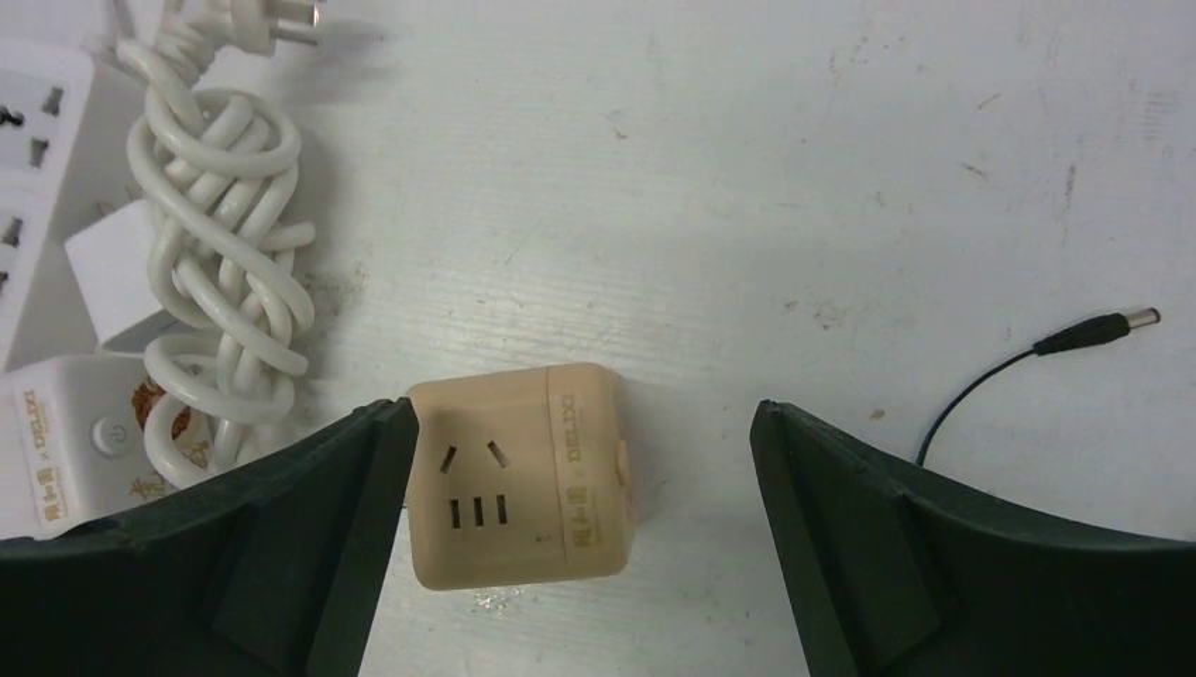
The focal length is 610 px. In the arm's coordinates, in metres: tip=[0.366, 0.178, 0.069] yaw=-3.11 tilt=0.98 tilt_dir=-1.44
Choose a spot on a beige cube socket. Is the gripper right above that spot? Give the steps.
Beige cube socket: at (519, 473)
Spot straight below the gripper: (590, 411)
Gap right in the picture ≈ -0.019 m
Gap up in the picture ≈ -0.016 m
Picture right, in the arm's axes = (cos(yaw), sin(yaw)) = (cos(-3.11), sin(-3.11)) = (-1.000, -0.032)
Picture up, in the arm's axes = (-sin(yaw), cos(yaw)) = (0.032, -1.000)
Move = gap right * picture right + gap up * picture up = -0.019 * (-1.000, -0.032) + (-0.016) * (0.032, -1.000) = (0.018, 0.017) m
New position = tip + move = (0.366, 0.178) + (0.018, 0.017) = (0.384, 0.195) m
Length of the move = sqrt(0.018^2 + 0.017^2) = 0.025 m
Lined up (within 0.02 m)? 0.025 >= 0.02, so no
